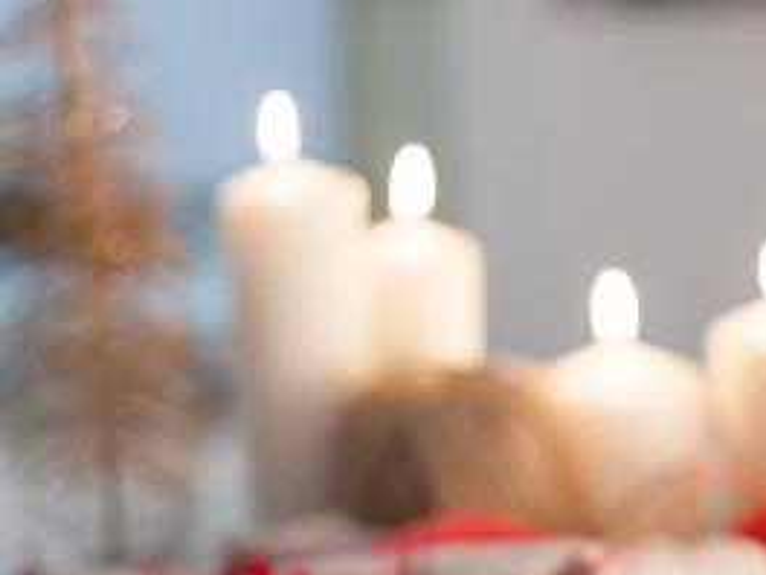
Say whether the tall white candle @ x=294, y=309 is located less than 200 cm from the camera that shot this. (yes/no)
yes
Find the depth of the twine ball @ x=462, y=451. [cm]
~126.5 cm
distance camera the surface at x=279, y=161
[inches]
~52.8 in
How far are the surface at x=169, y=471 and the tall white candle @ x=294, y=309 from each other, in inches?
~3.3 in
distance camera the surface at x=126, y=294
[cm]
~131.9 cm
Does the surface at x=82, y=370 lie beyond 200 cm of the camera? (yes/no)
no
